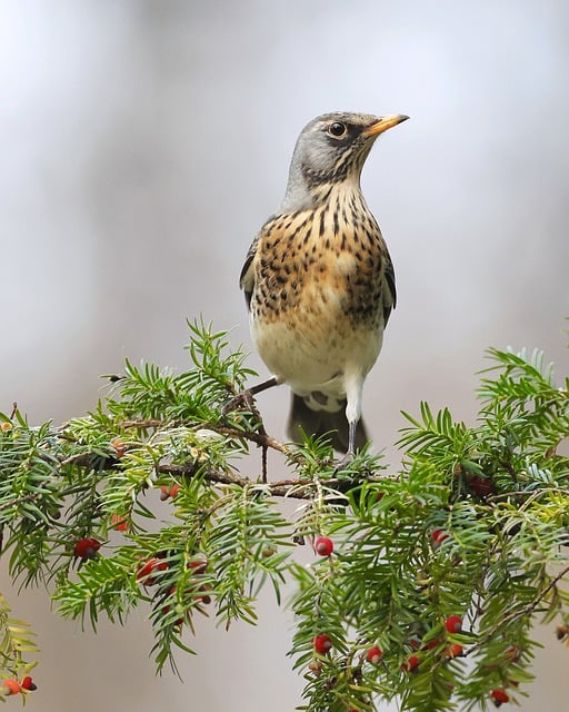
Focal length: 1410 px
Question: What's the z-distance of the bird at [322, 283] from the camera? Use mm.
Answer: Approximately 760 mm.

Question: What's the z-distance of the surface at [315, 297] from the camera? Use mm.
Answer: Approximately 760 mm.

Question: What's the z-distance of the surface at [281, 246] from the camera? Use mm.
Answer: Approximately 777 mm.

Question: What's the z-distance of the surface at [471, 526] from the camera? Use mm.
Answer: Approximately 500 mm.

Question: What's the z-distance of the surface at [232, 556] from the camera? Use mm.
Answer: Approximately 492 mm.

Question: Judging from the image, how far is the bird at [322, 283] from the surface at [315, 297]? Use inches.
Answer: About 0.3 in, straight-line.

